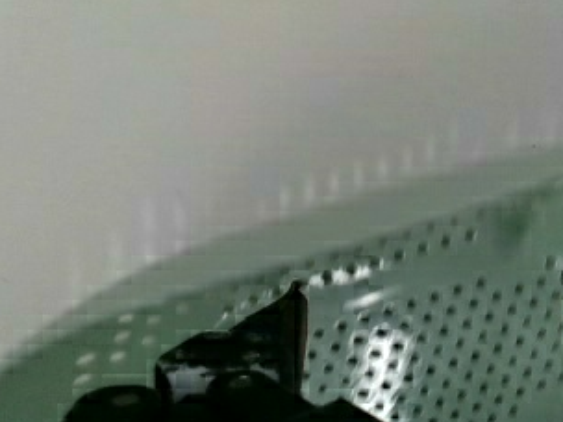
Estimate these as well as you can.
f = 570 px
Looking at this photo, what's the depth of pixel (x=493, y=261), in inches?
10 in
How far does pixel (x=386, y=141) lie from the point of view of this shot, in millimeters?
242 mm
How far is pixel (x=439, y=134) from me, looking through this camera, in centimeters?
24 cm
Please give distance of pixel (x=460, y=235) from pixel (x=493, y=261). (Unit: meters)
0.02 m
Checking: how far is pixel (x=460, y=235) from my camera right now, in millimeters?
248 mm
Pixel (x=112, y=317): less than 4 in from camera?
No
